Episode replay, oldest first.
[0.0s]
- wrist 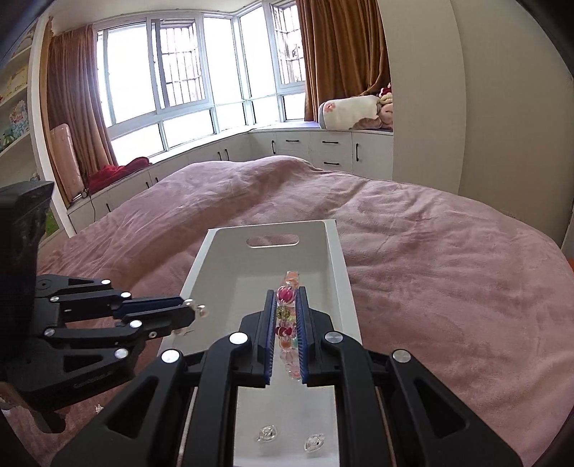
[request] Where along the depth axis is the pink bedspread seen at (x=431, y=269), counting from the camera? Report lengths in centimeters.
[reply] 30.7
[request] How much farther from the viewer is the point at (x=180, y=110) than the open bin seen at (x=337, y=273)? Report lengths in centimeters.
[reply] 165.3
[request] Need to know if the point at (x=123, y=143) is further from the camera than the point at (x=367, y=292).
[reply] yes
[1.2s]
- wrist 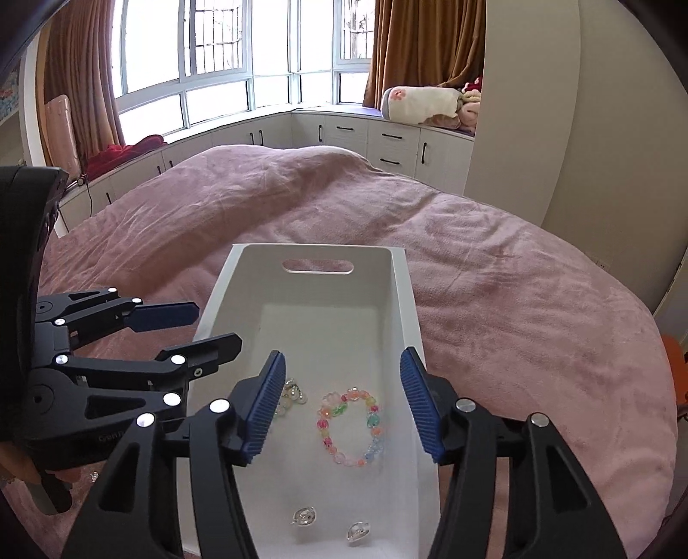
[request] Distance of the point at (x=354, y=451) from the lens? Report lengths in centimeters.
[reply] 21.6
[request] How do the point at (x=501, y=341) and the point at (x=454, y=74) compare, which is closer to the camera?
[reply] point at (x=501, y=341)
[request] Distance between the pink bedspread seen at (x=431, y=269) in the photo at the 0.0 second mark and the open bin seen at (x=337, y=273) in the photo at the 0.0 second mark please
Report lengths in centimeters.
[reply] 20.5
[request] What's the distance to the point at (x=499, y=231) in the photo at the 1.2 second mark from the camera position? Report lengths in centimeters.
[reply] 47.5
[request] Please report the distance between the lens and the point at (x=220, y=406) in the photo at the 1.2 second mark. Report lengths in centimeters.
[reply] 7.3
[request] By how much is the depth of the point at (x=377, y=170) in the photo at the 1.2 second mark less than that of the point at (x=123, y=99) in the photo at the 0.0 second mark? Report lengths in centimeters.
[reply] 66.9
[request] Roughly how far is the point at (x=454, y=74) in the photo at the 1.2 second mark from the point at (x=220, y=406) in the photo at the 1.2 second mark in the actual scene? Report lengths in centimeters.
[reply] 194.2
